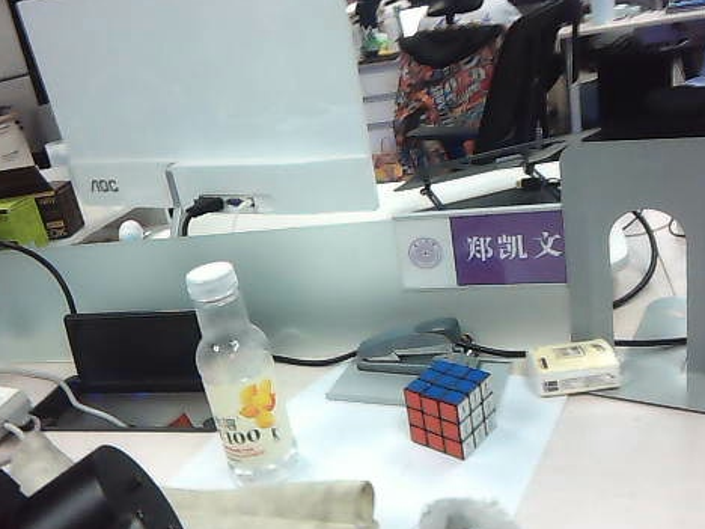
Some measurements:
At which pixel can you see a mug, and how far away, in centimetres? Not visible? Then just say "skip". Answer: skip
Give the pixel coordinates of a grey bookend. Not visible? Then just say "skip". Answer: (x=657, y=276)
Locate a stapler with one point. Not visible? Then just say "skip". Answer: (x=408, y=347)
